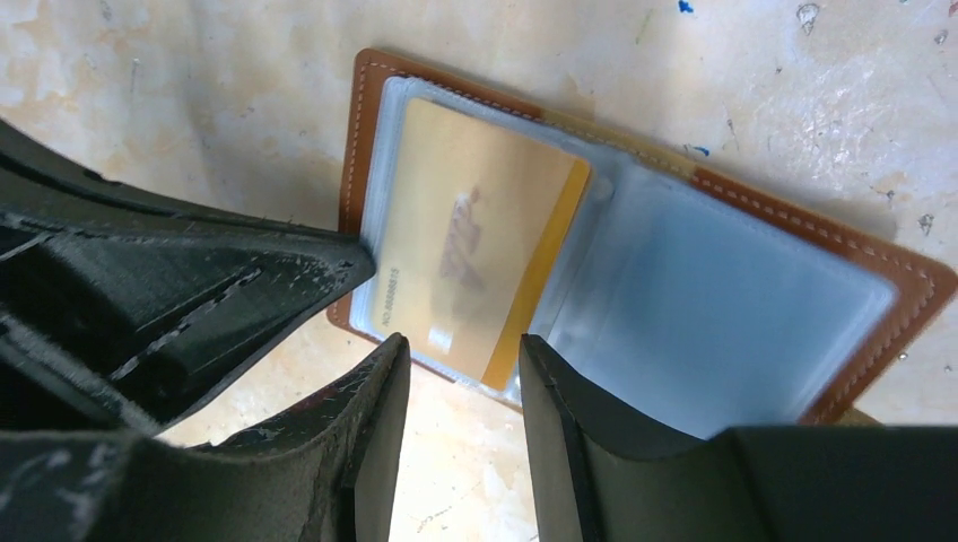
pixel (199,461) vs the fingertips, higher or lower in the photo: lower
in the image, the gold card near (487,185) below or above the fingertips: above
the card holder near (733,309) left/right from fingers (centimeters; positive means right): +7
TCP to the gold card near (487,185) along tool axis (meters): 0.03
